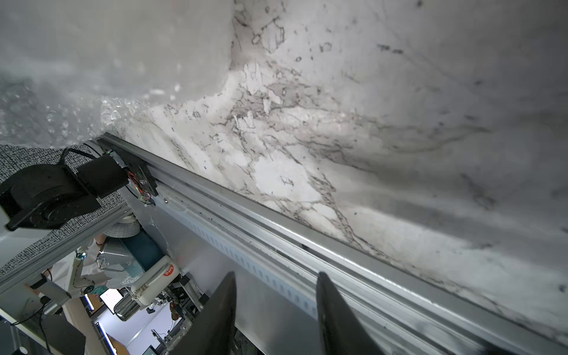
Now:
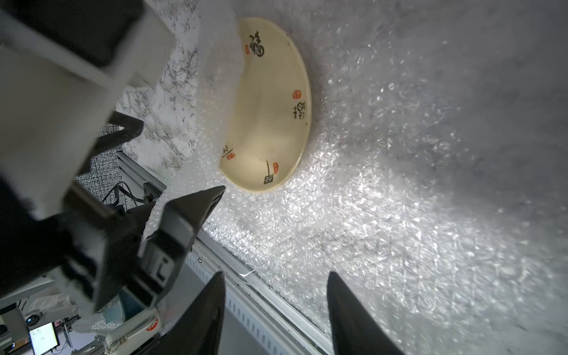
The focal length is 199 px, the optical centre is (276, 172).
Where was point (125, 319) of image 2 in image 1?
[144, 271]
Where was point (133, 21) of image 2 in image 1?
moved
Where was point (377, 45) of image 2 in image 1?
out of view
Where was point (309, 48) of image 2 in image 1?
out of view
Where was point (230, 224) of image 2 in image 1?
[165, 148]
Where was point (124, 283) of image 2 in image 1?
moved
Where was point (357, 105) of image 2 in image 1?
out of view
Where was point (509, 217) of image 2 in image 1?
out of view
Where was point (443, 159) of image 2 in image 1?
out of view
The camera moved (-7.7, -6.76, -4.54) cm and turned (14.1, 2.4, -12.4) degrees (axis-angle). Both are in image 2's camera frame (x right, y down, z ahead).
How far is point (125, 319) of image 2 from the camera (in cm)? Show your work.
In image 1: (144, 271)
Lens distortion: small, but non-square pixels can throw off triangulation
Depth ≈ 61.1 cm
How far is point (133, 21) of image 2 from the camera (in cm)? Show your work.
In image 1: it moved, so can't triangulate
Depth ≈ 7.1 cm
